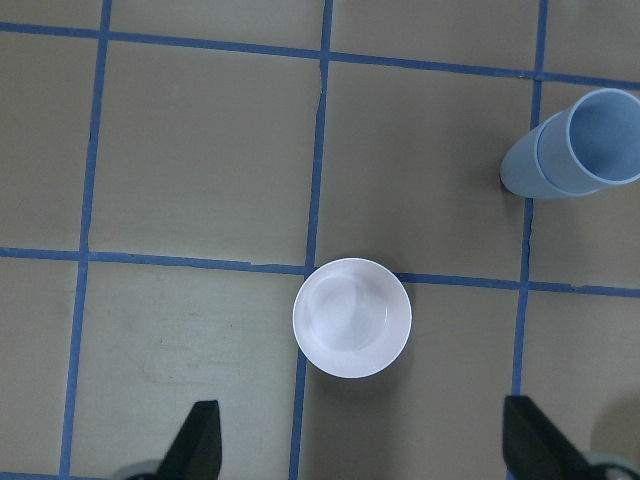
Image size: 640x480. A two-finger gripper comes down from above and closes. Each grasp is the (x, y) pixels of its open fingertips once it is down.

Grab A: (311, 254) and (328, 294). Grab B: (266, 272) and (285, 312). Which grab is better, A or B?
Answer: A

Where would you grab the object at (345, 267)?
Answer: [[362, 306], [426, 306]]

